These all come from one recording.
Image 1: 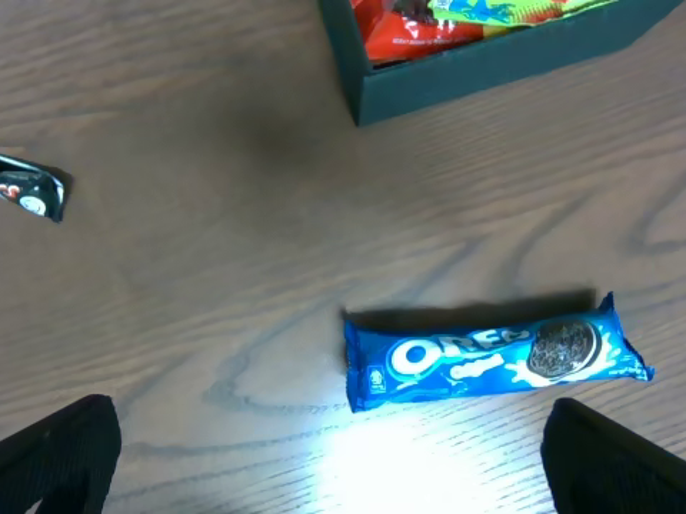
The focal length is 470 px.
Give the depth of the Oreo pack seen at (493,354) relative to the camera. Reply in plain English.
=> From the lens, the Oreo pack seen at (493,354) is about 0.276 m away.
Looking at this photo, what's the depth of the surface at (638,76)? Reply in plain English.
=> The surface at (638,76) sits 0.337 m from the camera.
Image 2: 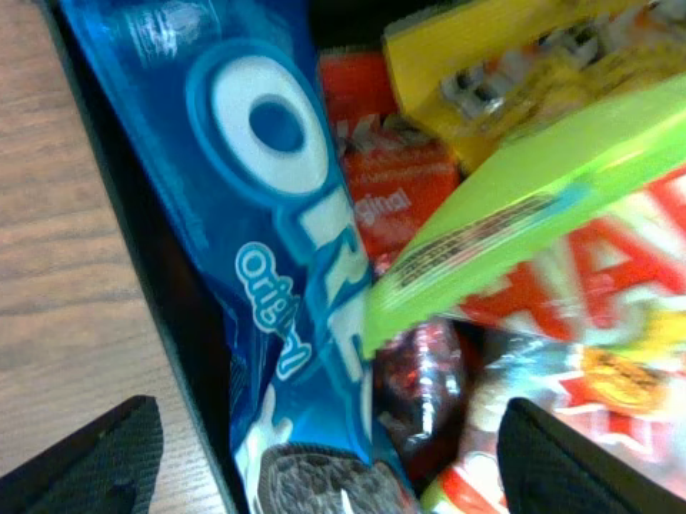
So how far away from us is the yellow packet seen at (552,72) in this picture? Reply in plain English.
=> Relative to the camera, the yellow packet seen at (552,72) sits at a depth of 0.146 m.
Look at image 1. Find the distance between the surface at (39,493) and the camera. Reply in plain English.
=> From where the picture was taken, the surface at (39,493) is about 0.071 m away.
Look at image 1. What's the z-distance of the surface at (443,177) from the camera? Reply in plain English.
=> The surface at (443,177) has a depth from the camera of 0.329 m.
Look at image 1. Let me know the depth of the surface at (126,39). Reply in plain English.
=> Relative to the camera, the surface at (126,39) sits at a depth of 0.333 m.
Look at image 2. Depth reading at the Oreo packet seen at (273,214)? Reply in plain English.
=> The Oreo packet seen at (273,214) sits 0.096 m from the camera.
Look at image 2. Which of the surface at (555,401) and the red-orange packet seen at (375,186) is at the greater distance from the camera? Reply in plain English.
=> For the surface at (555,401) versus the red-orange packet seen at (375,186), the deeper object is the red-orange packet seen at (375,186).
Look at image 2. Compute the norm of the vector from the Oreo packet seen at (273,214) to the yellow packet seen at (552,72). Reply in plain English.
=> From the Oreo packet seen at (273,214) to the yellow packet seen at (552,72) it is 0.106 m.
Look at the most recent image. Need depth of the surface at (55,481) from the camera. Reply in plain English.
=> The image puts the surface at (55,481) at a depth of 0.061 m.
